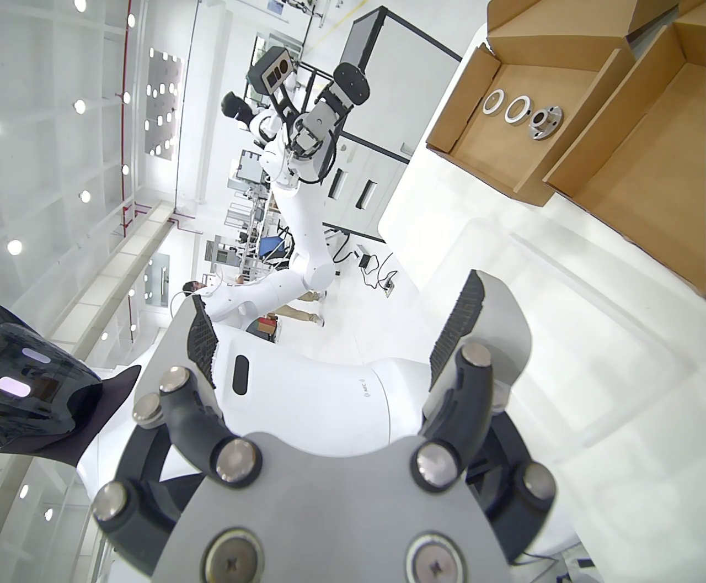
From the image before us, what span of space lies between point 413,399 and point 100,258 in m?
5.673

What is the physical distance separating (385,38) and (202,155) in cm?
459.1

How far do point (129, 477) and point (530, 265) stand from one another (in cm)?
49.8

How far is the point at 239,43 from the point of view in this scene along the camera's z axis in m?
3.661

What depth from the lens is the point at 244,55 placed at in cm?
373.9

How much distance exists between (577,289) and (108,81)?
17.921 feet

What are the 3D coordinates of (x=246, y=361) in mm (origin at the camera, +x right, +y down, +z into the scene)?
(-143, 122, 416)

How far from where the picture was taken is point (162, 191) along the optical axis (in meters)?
4.784

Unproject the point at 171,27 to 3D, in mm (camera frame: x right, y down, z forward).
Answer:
(-2325, -3626, 3447)

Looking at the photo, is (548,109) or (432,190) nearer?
(548,109)

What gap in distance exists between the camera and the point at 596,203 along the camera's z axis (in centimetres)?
32.5

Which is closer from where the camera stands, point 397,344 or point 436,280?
point 436,280

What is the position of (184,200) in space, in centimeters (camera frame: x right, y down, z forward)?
(-277.8, -150.8, 477.6)

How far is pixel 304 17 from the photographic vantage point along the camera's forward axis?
354.1cm

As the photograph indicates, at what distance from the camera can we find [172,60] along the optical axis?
3.693 meters

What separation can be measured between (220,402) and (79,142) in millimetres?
4859

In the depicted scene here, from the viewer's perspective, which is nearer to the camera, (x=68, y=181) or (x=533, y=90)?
(x=533, y=90)

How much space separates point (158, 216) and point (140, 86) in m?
2.077

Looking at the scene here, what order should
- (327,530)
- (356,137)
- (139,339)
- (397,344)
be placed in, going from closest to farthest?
(327,530) → (356,137) → (397,344) → (139,339)

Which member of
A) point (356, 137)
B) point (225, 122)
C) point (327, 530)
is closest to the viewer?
point (327, 530)

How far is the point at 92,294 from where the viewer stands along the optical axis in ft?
13.058

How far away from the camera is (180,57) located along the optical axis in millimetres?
3684

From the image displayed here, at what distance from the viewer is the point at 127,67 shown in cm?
356.5
